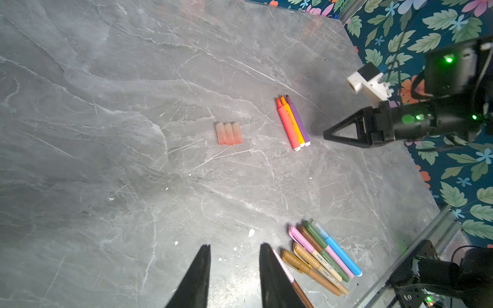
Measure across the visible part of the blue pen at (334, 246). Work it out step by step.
Actual size ≈ 13.7 cm
Edge pixels: (311, 220), (360, 275)
Apparent size = √((360 − 311)² + (275 − 220)²) = 74 px
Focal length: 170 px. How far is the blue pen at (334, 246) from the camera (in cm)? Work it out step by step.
Distance from the camera = focal length × actual size ÷ apparent size = 170 × 13.7 ÷ 74 = 31.5 cm
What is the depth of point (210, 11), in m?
0.413
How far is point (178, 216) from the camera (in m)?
0.258
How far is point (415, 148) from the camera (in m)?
0.604
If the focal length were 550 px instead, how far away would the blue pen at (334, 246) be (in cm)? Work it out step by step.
Distance from the camera = focal length × actual size ÷ apparent size = 550 × 13.7 ÷ 74 = 101.8 cm
